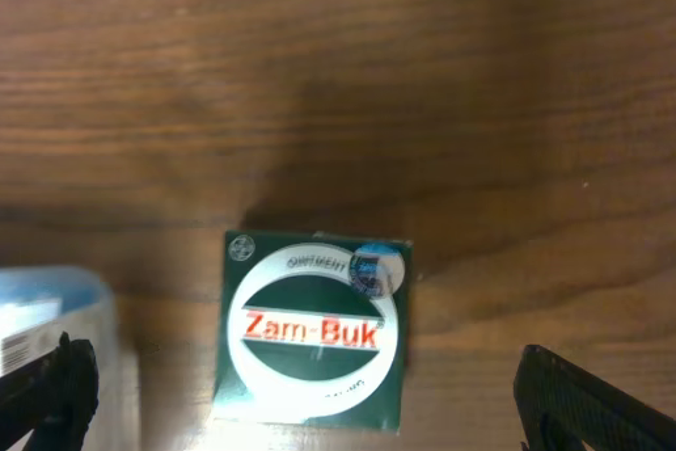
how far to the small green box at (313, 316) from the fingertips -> ~4.5 centimetres.
